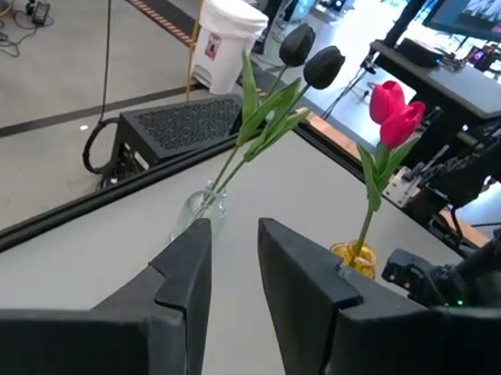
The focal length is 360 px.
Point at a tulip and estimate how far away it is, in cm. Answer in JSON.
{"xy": [389, 96], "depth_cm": 36.4}
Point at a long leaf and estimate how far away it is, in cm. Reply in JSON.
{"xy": [282, 97], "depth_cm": 40.4}
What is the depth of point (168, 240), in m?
0.523
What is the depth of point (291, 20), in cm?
457.0
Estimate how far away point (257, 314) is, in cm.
48.6
